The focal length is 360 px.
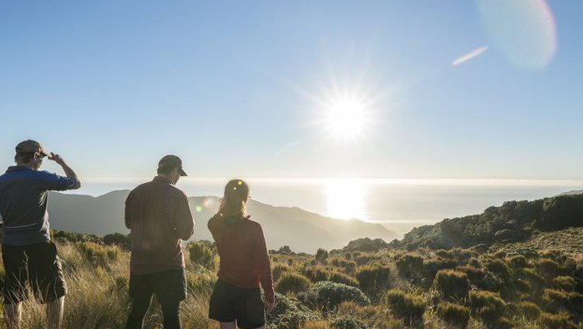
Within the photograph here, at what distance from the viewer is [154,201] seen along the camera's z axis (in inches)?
137

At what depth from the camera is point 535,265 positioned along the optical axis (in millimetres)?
15379

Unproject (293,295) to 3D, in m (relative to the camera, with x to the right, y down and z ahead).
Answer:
(0.03, 2.87, 7.88)

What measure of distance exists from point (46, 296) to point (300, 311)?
3.61m

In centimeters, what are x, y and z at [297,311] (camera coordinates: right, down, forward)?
(8, 230, 564)

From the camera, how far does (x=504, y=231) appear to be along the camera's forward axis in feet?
106

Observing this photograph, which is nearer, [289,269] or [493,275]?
[289,269]

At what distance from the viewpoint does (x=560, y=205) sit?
35198mm

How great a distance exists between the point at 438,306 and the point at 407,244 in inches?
989

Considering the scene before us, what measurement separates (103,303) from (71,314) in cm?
60

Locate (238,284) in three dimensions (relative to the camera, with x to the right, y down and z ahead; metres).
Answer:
(-0.48, 1.08, 3.21)

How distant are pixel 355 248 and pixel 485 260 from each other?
1254cm

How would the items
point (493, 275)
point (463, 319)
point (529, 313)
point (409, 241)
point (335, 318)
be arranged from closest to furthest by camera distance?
point (335, 318) < point (463, 319) < point (529, 313) < point (493, 275) < point (409, 241)

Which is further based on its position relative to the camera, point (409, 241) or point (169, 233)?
point (409, 241)

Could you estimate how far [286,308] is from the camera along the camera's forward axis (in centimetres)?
577

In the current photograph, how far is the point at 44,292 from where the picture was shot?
3442 millimetres

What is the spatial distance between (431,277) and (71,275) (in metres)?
11.9

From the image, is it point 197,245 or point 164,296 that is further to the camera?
point 197,245

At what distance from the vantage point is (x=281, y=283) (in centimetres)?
895

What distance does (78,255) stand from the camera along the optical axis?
333 inches

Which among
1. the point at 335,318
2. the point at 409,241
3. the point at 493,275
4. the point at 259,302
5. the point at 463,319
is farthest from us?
the point at 409,241

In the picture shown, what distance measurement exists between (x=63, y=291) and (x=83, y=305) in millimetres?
851

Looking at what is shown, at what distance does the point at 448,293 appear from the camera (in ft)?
37.7
